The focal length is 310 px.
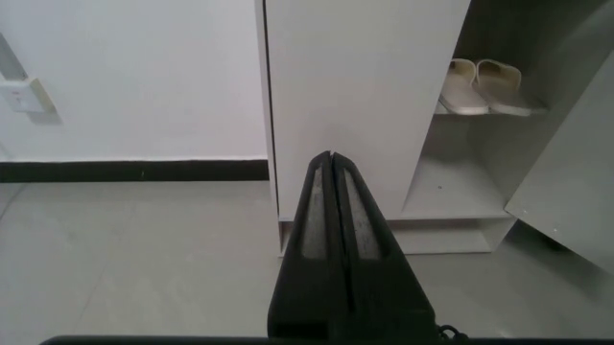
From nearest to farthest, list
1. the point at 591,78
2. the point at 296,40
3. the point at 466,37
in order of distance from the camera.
1. the point at 296,40
2. the point at 591,78
3. the point at 466,37

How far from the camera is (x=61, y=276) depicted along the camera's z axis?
25.86 inches

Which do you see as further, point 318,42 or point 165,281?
point 165,281

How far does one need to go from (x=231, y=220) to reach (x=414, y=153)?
0.466 meters

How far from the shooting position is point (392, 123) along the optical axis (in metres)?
0.455

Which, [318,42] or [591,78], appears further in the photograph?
[591,78]

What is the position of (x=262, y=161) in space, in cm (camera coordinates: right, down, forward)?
(-11.4, -3.7, 82.2)

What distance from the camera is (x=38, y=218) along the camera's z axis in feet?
2.523

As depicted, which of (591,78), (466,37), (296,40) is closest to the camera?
(296,40)

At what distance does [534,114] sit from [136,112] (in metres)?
0.820

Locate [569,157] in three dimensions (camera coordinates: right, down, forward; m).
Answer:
(0.415, -0.028, 0.492)

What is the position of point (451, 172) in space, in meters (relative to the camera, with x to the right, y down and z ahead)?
(0.326, -0.008, 0.707)

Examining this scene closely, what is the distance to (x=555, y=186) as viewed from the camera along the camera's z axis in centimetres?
52.6

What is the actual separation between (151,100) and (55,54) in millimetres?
191

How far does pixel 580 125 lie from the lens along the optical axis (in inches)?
18.23

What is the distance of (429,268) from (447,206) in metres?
0.153

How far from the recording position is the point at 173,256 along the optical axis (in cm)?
69.3

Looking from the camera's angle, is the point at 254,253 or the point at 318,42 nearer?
the point at 318,42

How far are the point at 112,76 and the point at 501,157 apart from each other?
83.8 cm

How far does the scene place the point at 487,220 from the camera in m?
0.699

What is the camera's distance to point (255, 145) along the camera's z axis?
0.801m

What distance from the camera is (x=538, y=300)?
644 millimetres

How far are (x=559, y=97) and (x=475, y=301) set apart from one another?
413mm
